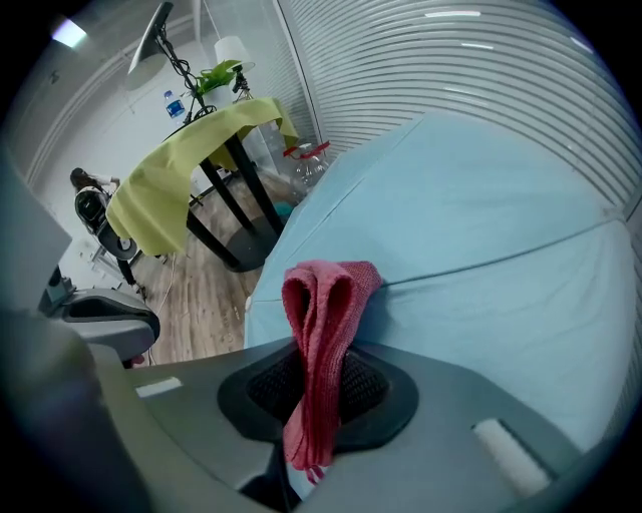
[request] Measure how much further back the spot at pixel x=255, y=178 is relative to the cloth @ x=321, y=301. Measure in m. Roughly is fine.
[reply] In this image, the spot at pixel x=255, y=178 is behind the cloth @ x=321, y=301 by roughly 0.66 meters.
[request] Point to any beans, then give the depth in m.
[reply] The camera can't see the beans from here.
